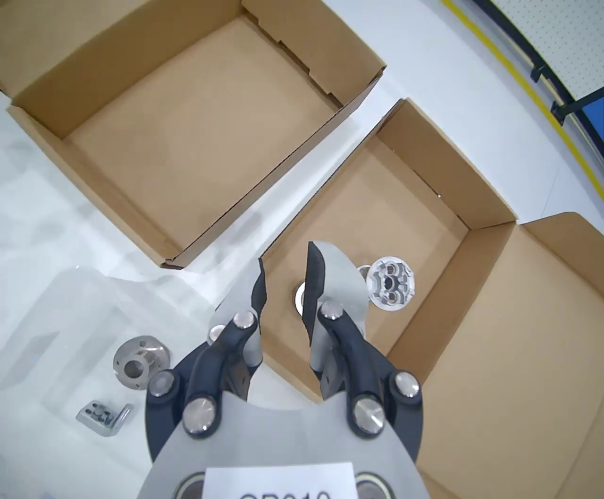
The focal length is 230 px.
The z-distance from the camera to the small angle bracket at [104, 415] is 22.5 centimeters.
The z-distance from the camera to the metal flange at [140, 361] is 23.2 centimeters.
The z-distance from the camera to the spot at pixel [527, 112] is 38.6 centimeters.
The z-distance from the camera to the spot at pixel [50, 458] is 21.6 centimeters.
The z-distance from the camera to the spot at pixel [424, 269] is 30.8 centimeters.
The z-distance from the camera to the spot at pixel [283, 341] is 27.2 centimeters.
